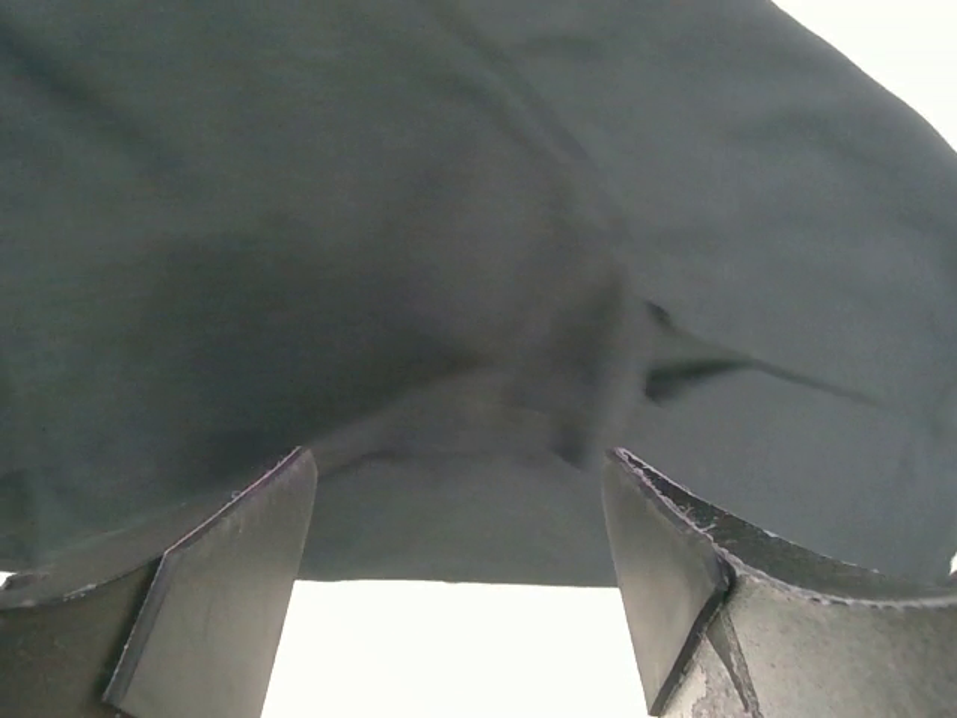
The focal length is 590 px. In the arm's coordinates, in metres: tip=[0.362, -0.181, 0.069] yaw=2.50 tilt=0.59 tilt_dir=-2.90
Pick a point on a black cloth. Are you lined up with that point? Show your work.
Black cloth: at (453, 246)
Going straight down, the gripper lands at: (397, 377)
Error right in the picture ~ 0.020 m
Error up in the picture ~ 0.042 m
Picture right, in the arm's axes = (cos(yaw), sin(yaw)) = (cos(2.50), sin(2.50)) = (-0.801, 0.598)
Picture up, in the arm's axes = (-sin(yaw), cos(yaw)) = (-0.598, -0.801)
Move = error right * picture right + error up * picture up = 0.020 * (-0.801, 0.598) + 0.042 * (-0.598, -0.801) = (-0.041, -0.022) m
Goal = tip + move = (0.362, -0.181) + (-0.041, -0.022) = (0.321, -0.203) m
Distance to move = sqrt((-0.041)**2 + (-0.022)**2) = 0.047 m
Lined up (within 0.02 m)? 0.047 >= 0.02, so no
